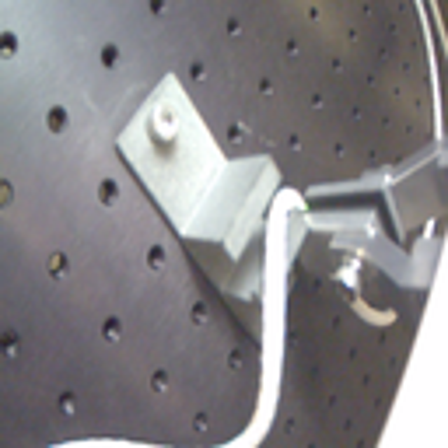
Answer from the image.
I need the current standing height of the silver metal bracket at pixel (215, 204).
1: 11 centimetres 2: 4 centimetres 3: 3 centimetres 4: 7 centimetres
3
